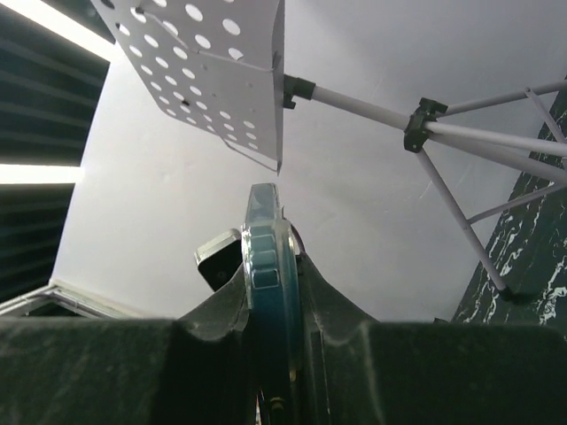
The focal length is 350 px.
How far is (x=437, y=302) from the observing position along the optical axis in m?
0.776

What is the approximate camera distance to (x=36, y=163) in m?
2.331

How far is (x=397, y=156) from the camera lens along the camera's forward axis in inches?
29.49

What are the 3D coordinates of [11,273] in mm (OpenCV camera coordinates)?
(-1967, 413, 2481)

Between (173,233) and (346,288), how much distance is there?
441 millimetres

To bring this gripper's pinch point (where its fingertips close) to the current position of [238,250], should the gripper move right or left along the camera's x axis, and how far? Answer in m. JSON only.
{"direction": "left", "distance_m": 0.033}

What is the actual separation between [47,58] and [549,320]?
270.8cm

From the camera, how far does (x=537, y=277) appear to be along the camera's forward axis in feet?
1.697

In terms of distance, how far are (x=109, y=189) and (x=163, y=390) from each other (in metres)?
0.948

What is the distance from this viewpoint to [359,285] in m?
0.800

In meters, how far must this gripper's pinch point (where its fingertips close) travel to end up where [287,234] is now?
0.054

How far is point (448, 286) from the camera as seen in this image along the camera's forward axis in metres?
0.766

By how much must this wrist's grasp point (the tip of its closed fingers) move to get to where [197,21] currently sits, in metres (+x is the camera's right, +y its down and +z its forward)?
(-0.091, -0.227, 0.218)

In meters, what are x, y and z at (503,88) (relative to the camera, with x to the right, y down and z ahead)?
(0.446, -0.258, 0.698)

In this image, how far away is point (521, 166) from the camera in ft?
1.465

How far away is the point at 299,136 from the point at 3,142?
215.3 cm

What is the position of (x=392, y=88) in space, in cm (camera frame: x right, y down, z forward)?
(23.0, -27.0, 73.6)

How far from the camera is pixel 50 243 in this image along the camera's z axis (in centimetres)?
272.1

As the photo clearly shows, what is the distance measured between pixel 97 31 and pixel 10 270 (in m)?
1.800

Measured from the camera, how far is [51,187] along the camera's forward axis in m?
2.568

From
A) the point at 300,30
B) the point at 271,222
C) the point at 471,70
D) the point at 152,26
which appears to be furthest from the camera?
the point at 300,30

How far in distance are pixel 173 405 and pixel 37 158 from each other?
111.97 inches

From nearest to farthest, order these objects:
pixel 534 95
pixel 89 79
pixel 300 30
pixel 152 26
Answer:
pixel 152 26
pixel 534 95
pixel 300 30
pixel 89 79

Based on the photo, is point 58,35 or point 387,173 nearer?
point 387,173

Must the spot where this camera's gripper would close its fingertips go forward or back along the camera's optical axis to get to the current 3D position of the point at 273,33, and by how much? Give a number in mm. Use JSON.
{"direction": "forward", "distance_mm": 143}

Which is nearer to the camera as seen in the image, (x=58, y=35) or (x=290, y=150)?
(x=290, y=150)

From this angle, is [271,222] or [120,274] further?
[120,274]
